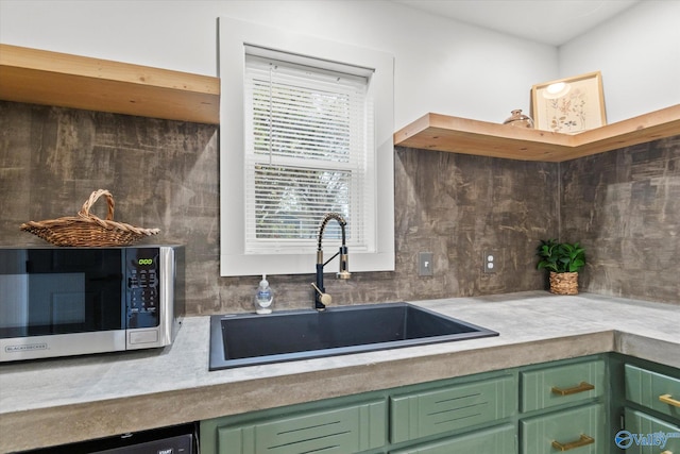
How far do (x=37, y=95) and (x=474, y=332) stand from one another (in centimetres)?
177

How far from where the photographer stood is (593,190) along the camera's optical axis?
2.10 meters

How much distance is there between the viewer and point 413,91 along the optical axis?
75.5 inches

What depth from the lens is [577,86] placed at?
2.18 m

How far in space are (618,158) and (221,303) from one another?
7.41ft

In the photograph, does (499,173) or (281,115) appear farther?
(499,173)

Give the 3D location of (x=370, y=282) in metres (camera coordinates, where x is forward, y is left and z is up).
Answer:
(1.78, -0.16, -0.28)

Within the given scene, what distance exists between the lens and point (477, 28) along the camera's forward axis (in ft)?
6.88

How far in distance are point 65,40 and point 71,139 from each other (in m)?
0.38

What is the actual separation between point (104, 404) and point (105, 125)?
1.10 metres

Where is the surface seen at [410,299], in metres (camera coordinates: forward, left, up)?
(1.86, -0.38, -0.39)

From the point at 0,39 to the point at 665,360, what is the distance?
2.58m

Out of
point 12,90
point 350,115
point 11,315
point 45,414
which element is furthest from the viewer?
point 350,115

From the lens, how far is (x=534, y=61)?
2.27 meters

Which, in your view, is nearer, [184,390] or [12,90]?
[184,390]

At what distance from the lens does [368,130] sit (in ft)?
6.06

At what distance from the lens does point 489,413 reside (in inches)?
44.5

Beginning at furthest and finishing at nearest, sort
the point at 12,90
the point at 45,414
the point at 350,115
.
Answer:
the point at 350,115 → the point at 12,90 → the point at 45,414

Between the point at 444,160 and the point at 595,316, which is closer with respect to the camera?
the point at 595,316

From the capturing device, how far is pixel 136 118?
1.44 m

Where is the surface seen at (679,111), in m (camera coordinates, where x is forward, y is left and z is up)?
(1.42, -1.38, 0.47)

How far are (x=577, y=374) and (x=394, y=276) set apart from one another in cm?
85

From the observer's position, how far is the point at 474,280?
79.4 inches
